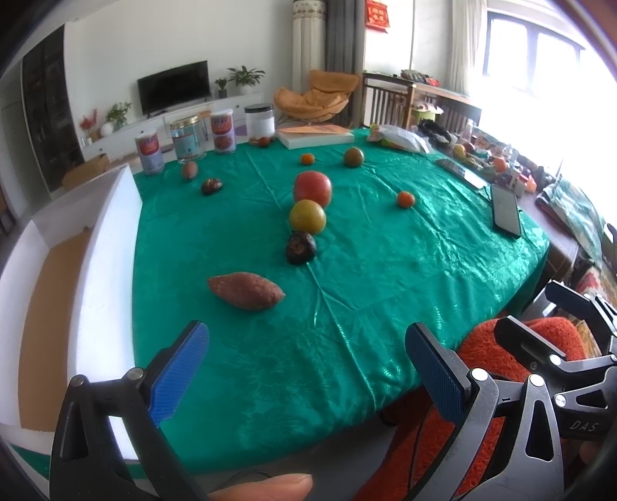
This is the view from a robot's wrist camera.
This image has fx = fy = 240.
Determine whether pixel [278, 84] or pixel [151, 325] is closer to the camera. pixel [151, 325]
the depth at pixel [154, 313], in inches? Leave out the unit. 9.8
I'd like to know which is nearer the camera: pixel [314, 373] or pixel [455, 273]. pixel [314, 373]
